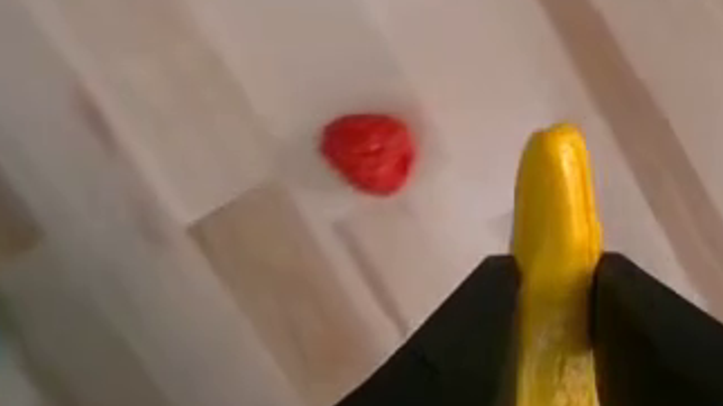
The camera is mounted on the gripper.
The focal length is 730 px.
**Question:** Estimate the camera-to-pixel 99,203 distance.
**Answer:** 9.9 inches or so.

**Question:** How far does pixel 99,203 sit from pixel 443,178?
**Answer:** ~4.4 inches

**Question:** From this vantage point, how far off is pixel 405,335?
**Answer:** About 9.4 inches.

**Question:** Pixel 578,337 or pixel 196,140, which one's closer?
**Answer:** It looks like pixel 578,337 is nearer.

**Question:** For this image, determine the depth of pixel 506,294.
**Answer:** Somewhere near 3.5 inches.

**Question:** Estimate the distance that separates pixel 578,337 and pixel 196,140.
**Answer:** Best guess: 6.3 inches.

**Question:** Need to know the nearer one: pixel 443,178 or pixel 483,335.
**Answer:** Pixel 483,335 is nearer the lens.

